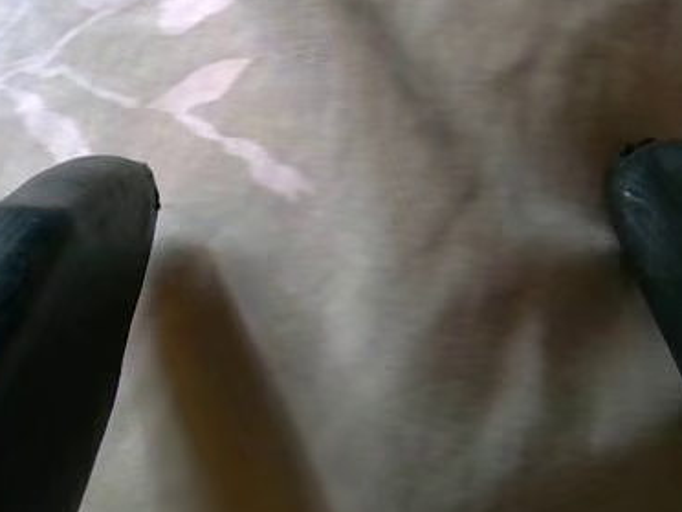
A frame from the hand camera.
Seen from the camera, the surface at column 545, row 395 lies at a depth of 0.094 m.
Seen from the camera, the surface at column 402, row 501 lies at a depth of 0.093 m.
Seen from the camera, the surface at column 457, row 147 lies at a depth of 0.104 m.
